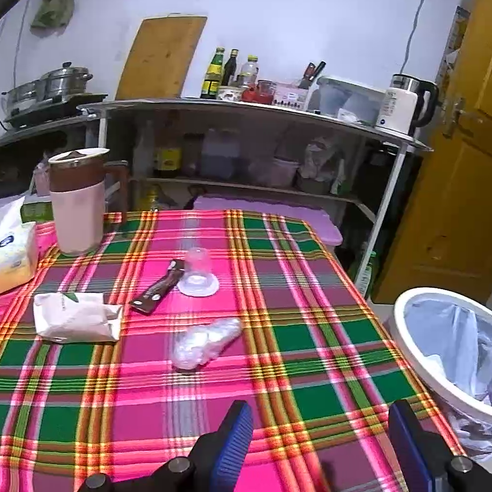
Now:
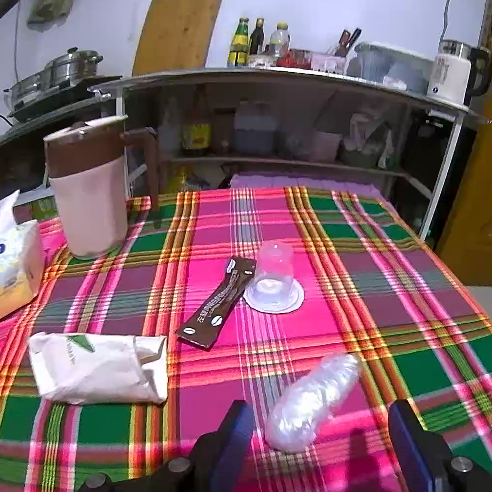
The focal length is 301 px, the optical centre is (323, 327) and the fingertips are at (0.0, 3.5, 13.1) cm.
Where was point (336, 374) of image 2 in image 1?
[220, 326]
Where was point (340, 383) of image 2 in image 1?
[221, 331]
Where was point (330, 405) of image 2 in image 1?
[212, 344]
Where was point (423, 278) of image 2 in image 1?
[318, 279]
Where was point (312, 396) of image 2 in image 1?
[200, 335]
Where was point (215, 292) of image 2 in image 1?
[158, 281]
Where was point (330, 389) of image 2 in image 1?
[212, 333]
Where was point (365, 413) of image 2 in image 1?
[242, 357]
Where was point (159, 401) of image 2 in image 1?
[113, 340]
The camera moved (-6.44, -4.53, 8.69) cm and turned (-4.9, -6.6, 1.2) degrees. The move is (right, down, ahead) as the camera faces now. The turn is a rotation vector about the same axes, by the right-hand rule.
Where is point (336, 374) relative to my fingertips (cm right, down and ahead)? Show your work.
Match in image 1: (220, 326)
Lens distortion: too large to triangulate
Depth ≈ 16.3 cm
Right of the camera = (x - centre x) * depth / focal length = (336 - 323) * 16.3 / 301 = 0.7 cm
Down from the camera = (y - centre y) * depth / focal length = (374 - 327) * 16.3 / 301 = 2.5 cm
Offset = (right, down, depth) - fingertips = (0.7, 2.5, 16.3) - (0.0, 3.5, 13.1) = (0.7, -1.0, 3.2) cm
Between the fingers? no
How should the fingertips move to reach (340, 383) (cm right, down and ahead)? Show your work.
Match in image 1: (221, 331)
Lens distortion: too large to triangulate
Depth ≈ 16.1 cm
Right of the camera = (x - centre x) * depth / focal length = (340 - 323) * 16.1 / 301 = 0.9 cm
Down from the camera = (y - centre y) * depth / focal length = (383 - 327) * 16.1 / 301 = 3.0 cm
Offset = (right, down, depth) - fingertips = (0.9, 3.0, 16.1) - (0.0, 3.5, 13.1) = (0.9, -0.5, 3.0) cm
Between the fingers? no
